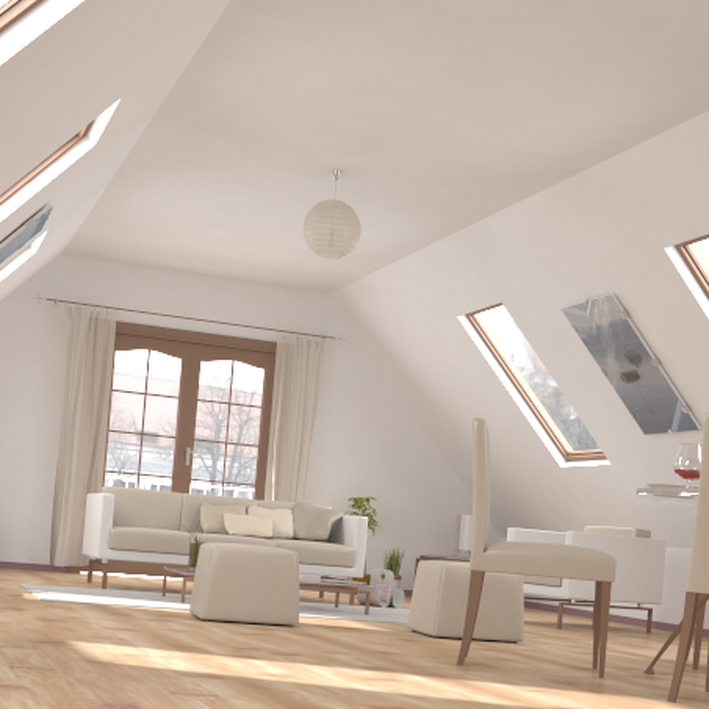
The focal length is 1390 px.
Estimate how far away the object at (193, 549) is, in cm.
863.6
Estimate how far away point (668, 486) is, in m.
5.69
